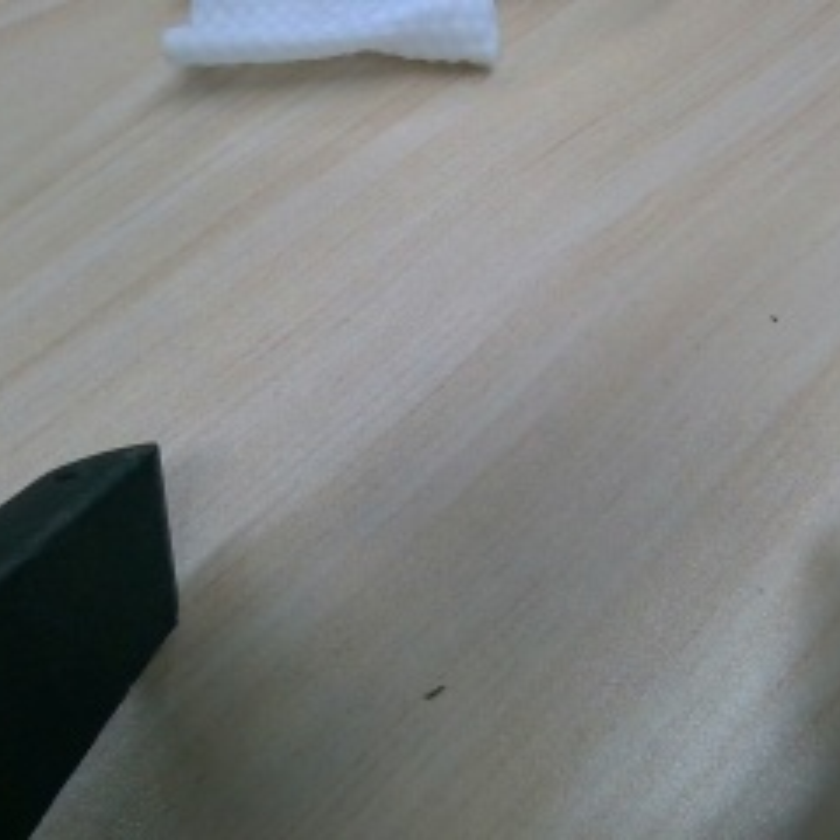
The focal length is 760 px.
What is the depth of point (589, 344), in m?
0.115
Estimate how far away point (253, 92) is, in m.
0.140
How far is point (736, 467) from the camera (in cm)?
10.6
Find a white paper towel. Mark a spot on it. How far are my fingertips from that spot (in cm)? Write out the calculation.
Where the fingertips would meet: pixel (541, 463), depth ≈ 11.2 cm
White paper towel: pixel (285, 40), depth ≈ 13.1 cm
Ahead = object depth - fingertip depth = 13.1 - 11.2 = 1.9 cm
Right of the fingertips ≈ -4.3 cm
Down from the fingertips ≈ -7.2 cm
Straight-line distance = √(ahead² + right² + down²) = √(1.9² + (-4.3)² + (-7.2)²) = 8.6 cm
